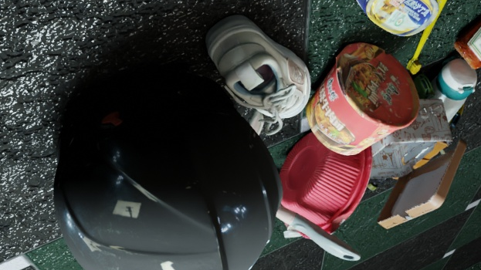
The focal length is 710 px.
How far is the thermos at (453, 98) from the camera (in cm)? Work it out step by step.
Opposite edges: (461, 58), (415, 168)
Physical size parallel to the image plane ≈ 20.6 cm
Size in pixels = √((461 - 415)² + (168 - 58)²) = 119 px
Depth = focal length × physical size / size in pixels = 710 × 20.6 / 119 = 122.9 cm
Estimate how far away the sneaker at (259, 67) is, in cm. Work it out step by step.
Opposite edges: (224, 18), (293, 116)
Physical size parallel to the image plane ≈ 14.9 cm
Size in pixels = √((293 - 224)² + (116 - 18)²) = 120 px
Depth = focal length × physical size / size in pixels = 710 × 14.9 / 120 = 88.2 cm
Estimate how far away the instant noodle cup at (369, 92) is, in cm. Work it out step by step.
Opposite edges: (392, 55), (334, 152)
Physical size parallel to the image plane ≈ 15.9 cm
Size in pixels = √((392 - 334)² + (152 - 55)²) = 113 px
Depth = focal length × physical size / size in pixels = 710 × 15.9 / 113 = 99.9 cm
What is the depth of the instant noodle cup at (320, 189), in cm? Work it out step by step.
Opposite edges: (369, 146), (327, 232)
Physical size parallel to the image plane ≈ 15.1 cm
Size in pixels = √((369 - 327)² + (232 - 146)²) = 96 px
Depth = focal length × physical size / size in pixels = 710 × 15.1 / 96 = 111.7 cm
